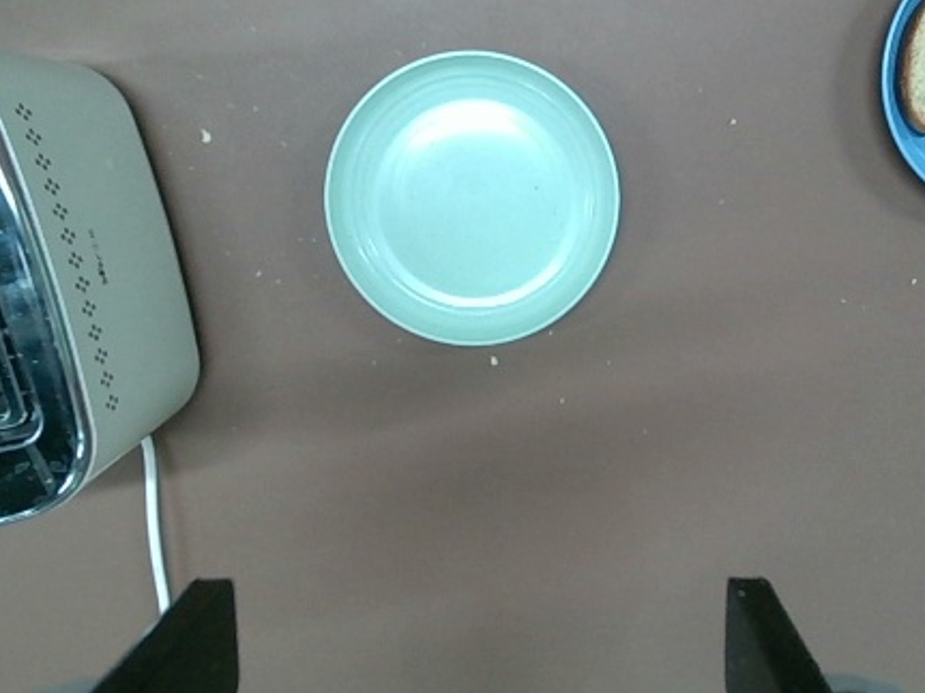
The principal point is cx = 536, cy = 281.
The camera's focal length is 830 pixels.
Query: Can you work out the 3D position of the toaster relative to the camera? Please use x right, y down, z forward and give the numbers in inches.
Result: (-10.0, 1.2, 15.9)
